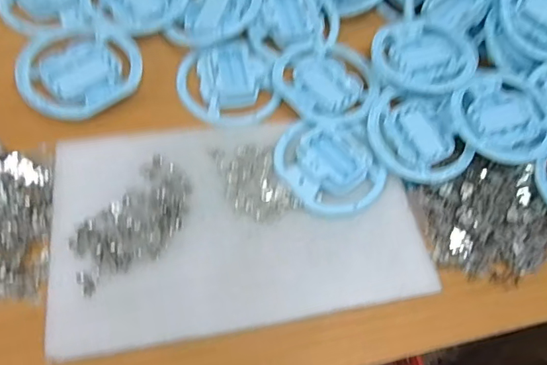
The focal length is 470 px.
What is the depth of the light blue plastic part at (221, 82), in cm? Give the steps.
Opposite edges: (179, 97), (279, 97)
Real size ≈ 9.8 cm
Size in pixels = 279 - 179 = 100 px
Distance = focal length · real size / size in pixels = 470 · 9.8 / 100 = 46.1 cm
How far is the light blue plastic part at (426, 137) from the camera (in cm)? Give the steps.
Opposite edges: (372, 150), (472, 150)
Real size ≈ 9.7 cm
Size in pixels = 472 - 372 = 100 px
Distance = focal length · real size / size in pixels = 470 · 9.7 / 100 = 45.6 cm
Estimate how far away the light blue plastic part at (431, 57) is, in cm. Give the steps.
Opposite edges: (371, 57), (478, 57)
Real size ≈ 11.1 cm
Size in pixels = 478 - 371 = 107 px
Distance = focal length · real size / size in pixels = 470 · 11.1 / 107 = 48.8 cm
